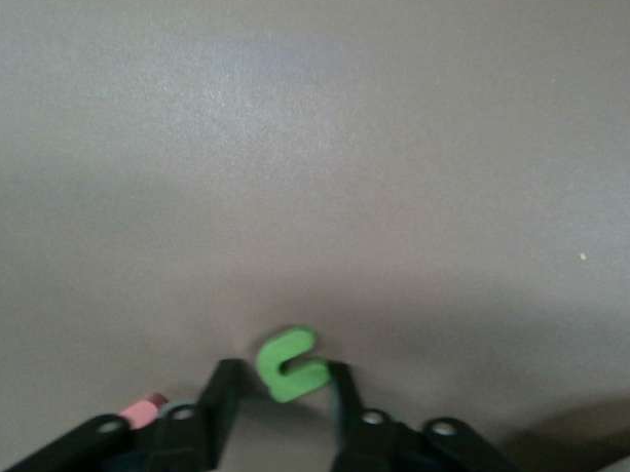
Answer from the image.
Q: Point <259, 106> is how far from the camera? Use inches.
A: 6 in
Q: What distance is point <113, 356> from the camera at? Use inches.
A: 6 in
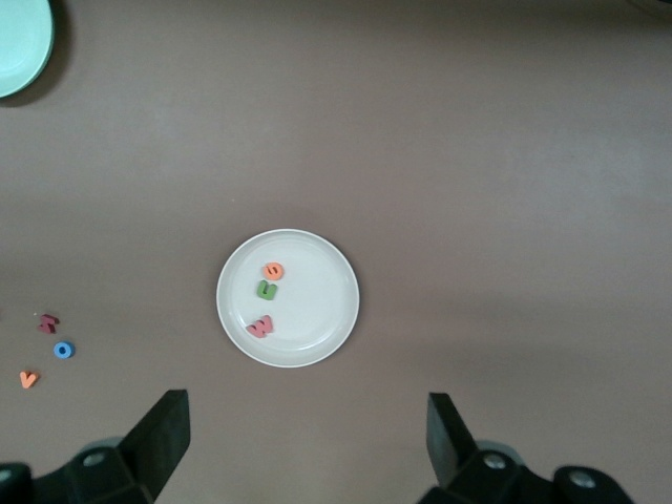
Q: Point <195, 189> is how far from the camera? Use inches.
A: 23 in
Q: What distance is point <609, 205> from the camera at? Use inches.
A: 22 in
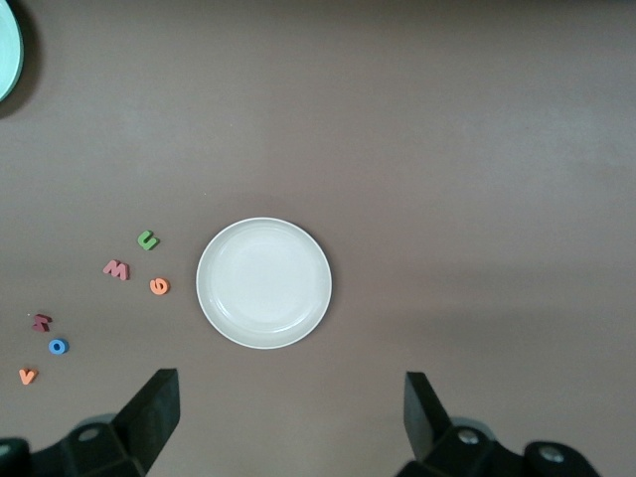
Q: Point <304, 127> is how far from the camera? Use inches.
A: 22 in
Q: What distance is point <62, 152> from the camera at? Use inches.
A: 22 in
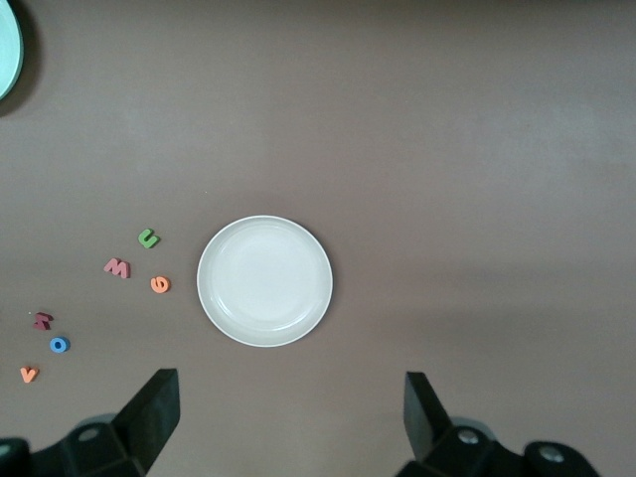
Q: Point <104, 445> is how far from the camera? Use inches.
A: 4 in
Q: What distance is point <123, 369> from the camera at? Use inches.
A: 24 in
